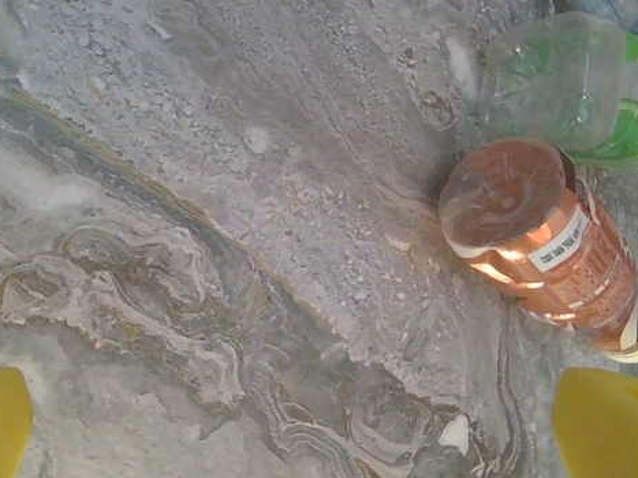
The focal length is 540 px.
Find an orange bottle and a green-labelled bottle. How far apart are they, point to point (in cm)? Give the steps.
Orange bottle: at (538, 245), depth ≈ 19.8 cm
Green-labelled bottle: at (597, 94), depth ≈ 21.5 cm
Gap in the image plane ≈ 6.8 cm
Depth gap = 21.5 - 19.8 = 1.7 cm
Distance = sqrt(gap in the image plane^2 + depth gap^2) = sqrt(6.8^2 + 1.7^2) = 7.0 cm
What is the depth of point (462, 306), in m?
0.263
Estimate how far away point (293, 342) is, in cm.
22.0
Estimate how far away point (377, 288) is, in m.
0.239
